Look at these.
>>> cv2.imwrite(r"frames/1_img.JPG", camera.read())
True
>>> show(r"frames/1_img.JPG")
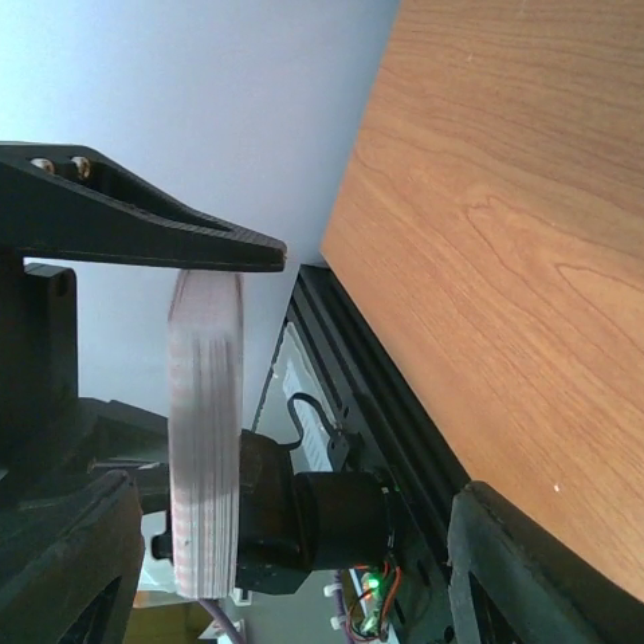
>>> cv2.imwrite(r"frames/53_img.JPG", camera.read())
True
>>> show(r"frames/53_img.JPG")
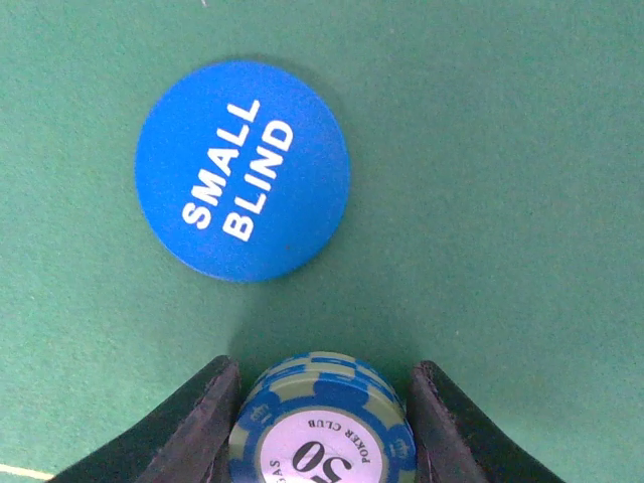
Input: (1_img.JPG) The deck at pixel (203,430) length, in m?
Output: 0.072m.
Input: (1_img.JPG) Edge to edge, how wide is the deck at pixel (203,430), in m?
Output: 0.013m.
